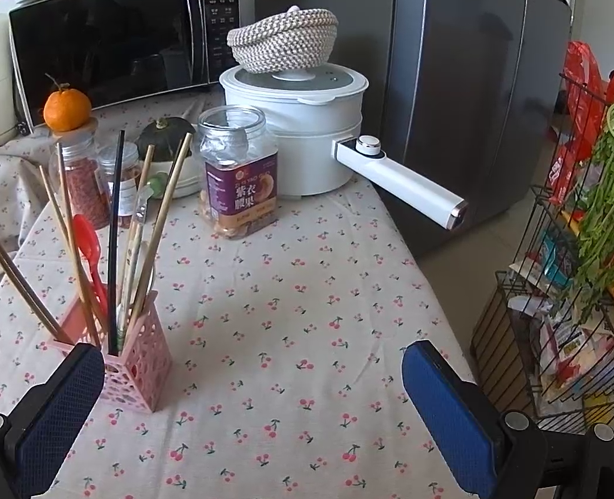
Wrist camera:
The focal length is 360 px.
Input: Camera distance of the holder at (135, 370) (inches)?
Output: 10.1
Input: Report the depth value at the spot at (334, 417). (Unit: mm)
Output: 309
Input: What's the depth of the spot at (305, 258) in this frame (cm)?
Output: 47.7
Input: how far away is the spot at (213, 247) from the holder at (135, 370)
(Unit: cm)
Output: 24.4
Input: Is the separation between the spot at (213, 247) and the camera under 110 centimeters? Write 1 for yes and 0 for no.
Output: 1
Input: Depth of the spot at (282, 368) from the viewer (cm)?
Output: 34.8
